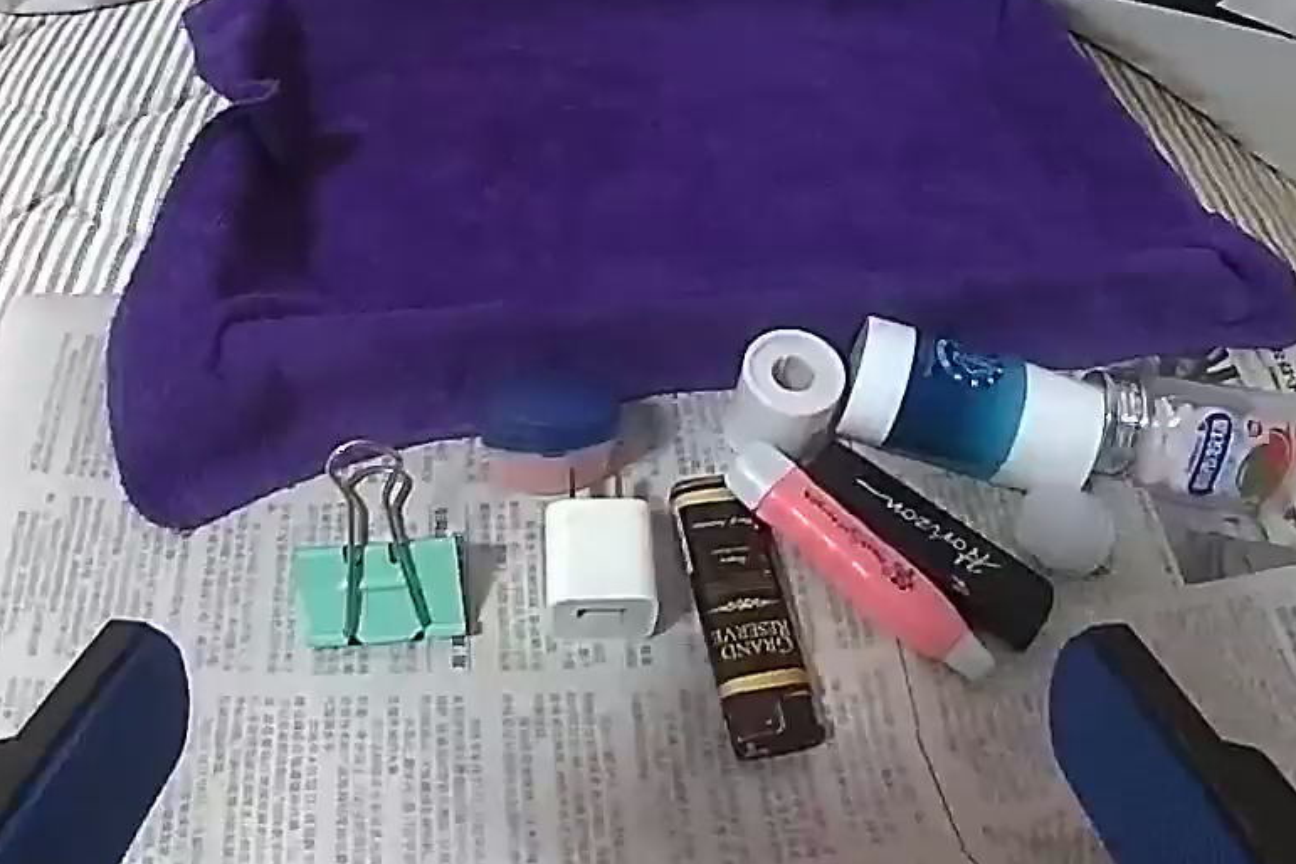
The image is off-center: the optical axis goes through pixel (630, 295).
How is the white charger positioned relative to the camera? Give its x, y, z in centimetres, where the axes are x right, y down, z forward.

(-0.6, 5.0, 25.0)

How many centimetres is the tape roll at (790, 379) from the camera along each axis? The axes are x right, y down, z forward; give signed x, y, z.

(4.8, 1.2, 28.8)

